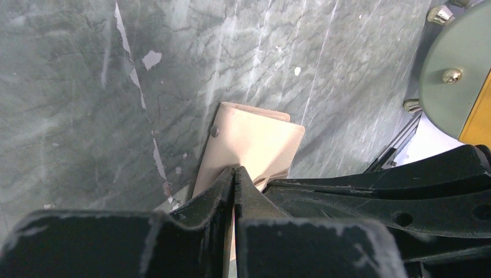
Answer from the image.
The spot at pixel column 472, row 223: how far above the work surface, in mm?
Around 121mm.

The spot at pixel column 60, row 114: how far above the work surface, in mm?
Around 0mm.

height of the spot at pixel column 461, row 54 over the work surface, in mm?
Around 58mm.

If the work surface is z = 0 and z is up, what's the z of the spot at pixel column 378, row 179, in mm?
Around 77mm.

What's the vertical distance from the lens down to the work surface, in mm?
Around 107mm.

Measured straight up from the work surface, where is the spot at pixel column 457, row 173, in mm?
Around 109mm.

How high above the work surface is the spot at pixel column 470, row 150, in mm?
Around 110mm.

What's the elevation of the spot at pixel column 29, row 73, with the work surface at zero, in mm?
Around 0mm.

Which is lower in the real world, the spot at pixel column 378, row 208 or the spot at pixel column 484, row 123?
The spot at pixel column 378, row 208.

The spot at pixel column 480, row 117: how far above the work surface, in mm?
Around 108mm.

